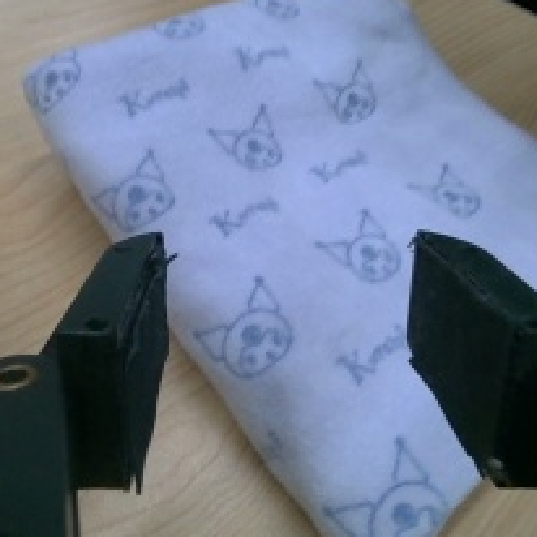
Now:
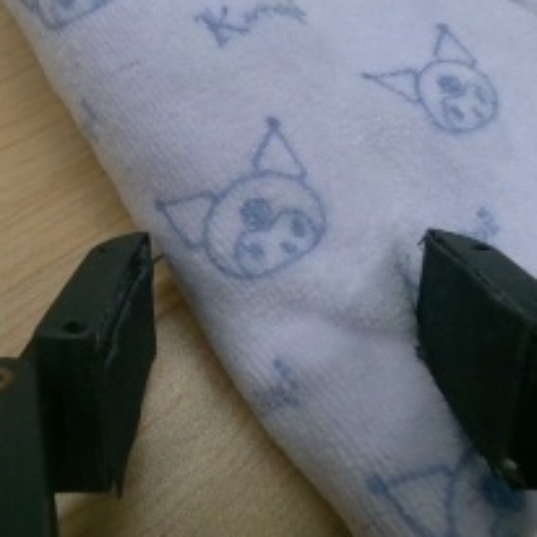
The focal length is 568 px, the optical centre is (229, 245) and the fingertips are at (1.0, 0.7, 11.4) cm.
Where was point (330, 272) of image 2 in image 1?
[296, 368]
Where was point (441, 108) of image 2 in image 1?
[363, 268]
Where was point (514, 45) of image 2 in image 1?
[411, 220]
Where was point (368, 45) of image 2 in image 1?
[319, 224]
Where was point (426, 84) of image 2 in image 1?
[353, 253]
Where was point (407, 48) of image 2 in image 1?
[343, 226]
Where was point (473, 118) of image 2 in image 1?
[382, 273]
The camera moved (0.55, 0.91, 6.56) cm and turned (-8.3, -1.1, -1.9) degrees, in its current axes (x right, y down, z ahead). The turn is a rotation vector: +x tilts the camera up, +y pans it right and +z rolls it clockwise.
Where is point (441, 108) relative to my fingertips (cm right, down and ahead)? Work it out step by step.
Same point in image 1: (363, 268)
Lens distortion: small
With the camera's turn undone = (363, 268) rotated by (8.3, 1.1, 1.9) degrees = (376, 190)
Shift in y = 190 - 108 = 82 px
Pixels from centre = 190 - 245 = -55 px
Depth = (focal length × move down - pixels from centre × move ahead) / shift = (568 × 0.91 - (-55) × 6.56) / 82 = (516.88 - (-360.8)) / 82 = 877.68 / 82 = 10.7 cm
Right of the camera = (x - centre x) × depth / focal length = (441 - 229) × 10.7 / 568 = 4.0 cm
Down from the camera = (y - centre y) × depth / focal length = (108 - 245) × 10.7 / 568 = -2.6 cm
From the fingertips = (right, down, depth) - fingertips = (4.0, -2.6, 10.7) - (1.0, 0.7, 11.4) = (3.0, -3.3, -0.7) cm
Would closing now pinch that exact spot? no
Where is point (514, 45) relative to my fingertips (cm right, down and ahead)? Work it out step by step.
Same point in image 1: (411, 220)
Lens distortion: small
With the camera's turn undone = (411, 220) rotated by (8.3, 1.1, 1.9) degrees = (428, 142)
Shift in y = 142 - 45 = 97 px
Pixels from centre = 142 - 245 = -103 px
Depth = (focal length × move down - pixels from centre × move ahead) / shift = (568 × 0.91 - (-103) × 6.56) / 97 = (516.88 - (-675.68)) / 97 = 1192.56 / 97 = 12.3 cm
Right of the camera = (x - centre x) × depth / focal length = (514 - 229) × 12.3 / 568 = 6.2 cm
Down from the camera = (y - centre y) × depth / focal length = (45 - 245) × 12.3 / 568 = -4.3 cm
From the fingertips = (right, down, depth) - fingertips = (6.2, -4.3, 12.3) - (1.0, 0.7, 11.4) = (5.2, -5.0, 0.9) cm
Would closing now pinch that exact spot? no
